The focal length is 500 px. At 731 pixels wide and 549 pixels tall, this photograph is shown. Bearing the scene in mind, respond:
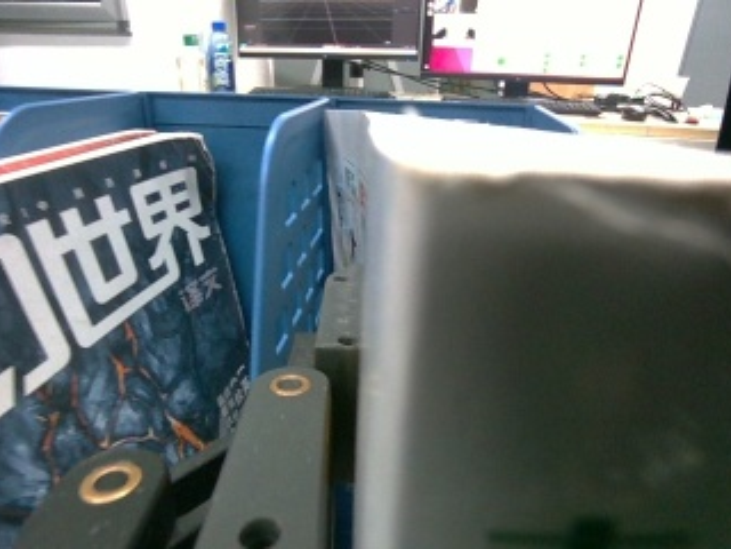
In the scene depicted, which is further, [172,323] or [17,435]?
[172,323]

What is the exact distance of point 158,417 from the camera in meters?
0.178

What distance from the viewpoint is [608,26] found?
1379 mm

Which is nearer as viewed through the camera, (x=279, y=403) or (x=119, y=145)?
(x=279, y=403)

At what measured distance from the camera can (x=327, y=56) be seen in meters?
1.593

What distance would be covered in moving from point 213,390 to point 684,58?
3.673m

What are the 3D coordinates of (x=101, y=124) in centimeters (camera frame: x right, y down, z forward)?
(-10.0, -5.7, 18.7)

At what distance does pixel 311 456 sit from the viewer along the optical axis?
0.220ft

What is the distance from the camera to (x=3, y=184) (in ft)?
0.421

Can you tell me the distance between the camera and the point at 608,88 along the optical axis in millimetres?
1510

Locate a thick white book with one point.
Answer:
[595, 344]

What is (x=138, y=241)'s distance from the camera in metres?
0.176

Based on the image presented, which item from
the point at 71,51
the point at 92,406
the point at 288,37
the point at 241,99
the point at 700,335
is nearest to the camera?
the point at 700,335

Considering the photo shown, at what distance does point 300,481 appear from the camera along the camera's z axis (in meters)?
0.063

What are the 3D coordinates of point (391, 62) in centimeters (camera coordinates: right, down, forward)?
(8.8, -70.7, 165.5)

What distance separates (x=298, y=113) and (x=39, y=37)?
1519 mm

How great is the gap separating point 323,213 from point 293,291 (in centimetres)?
4.4
